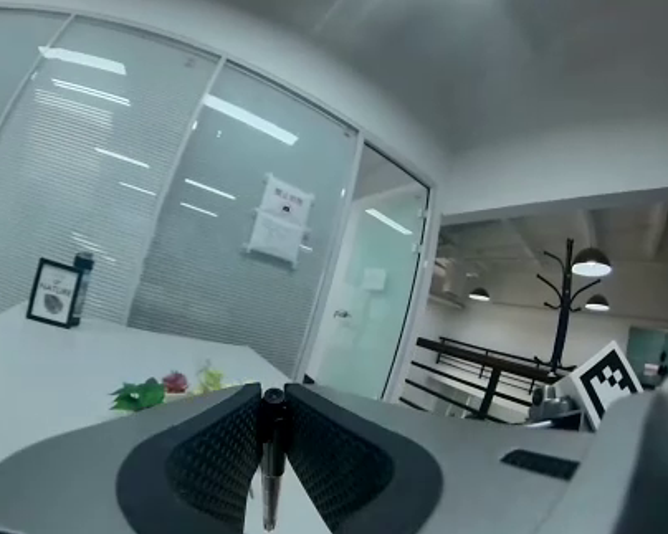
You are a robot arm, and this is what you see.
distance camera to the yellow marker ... No yellow marker visible
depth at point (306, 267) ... 158 cm
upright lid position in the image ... No upright lid visible
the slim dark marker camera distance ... 10 cm
